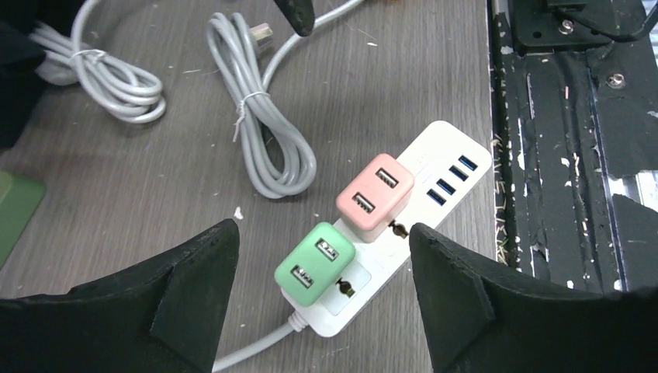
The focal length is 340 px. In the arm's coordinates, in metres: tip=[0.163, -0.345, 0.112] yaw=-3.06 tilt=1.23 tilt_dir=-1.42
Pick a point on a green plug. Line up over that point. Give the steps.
Green plug: pixel (309, 270)
Going straight down, the gripper lands at: (331, 238)
Error right in the image: about -0.011 m
Error up in the image: about -0.016 m
Image right, in the arm's axes = (cos(yaw), sin(yaw)) = (cos(-3.06), sin(-3.06)) = (-0.997, -0.082)
Image up, in the arm's axes = (-sin(yaw), cos(yaw)) = (0.082, -0.997)
Move = error right * image right + error up * image up = -0.011 * (-0.997, -0.082) + (-0.016) * (0.082, -0.997) = (0.010, 0.017) m
Goal = tip + move = (0.163, -0.345) + (0.010, 0.017) = (0.173, -0.328) m
Length of the move = sqrt(0.010^2 + 0.017^2) = 0.01972 m
Lined up to begin with (within 0.02 m)? 0.01972 < 0.02, so yes
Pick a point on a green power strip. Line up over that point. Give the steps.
Green power strip: pixel (21, 190)
Going straight down, the gripper lands at: (331, 238)
Error right in the image: about -0.279 m
Error up in the image: about 0.060 m
Image right, in the arm's axes = (cos(yaw), sin(yaw)) = (cos(-3.06), sin(-3.06)) = (-0.997, -0.082)
Image up, in the arm's axes = (-sin(yaw), cos(yaw)) = (0.082, -0.997)
Move = error right * image right + error up * image up = -0.279 * (-0.997, -0.082) + 0.060 * (0.082, -0.997) = (0.283, -0.037) m
Goal = tip + move = (0.163, -0.345) + (0.283, -0.037) = (0.446, -0.382) m
Length of the move = sqrt(0.283^2 + (-0.037)^2) = 0.285 m
Lined up to begin with (within 0.02 m)? 0.285 >= 0.02, so no
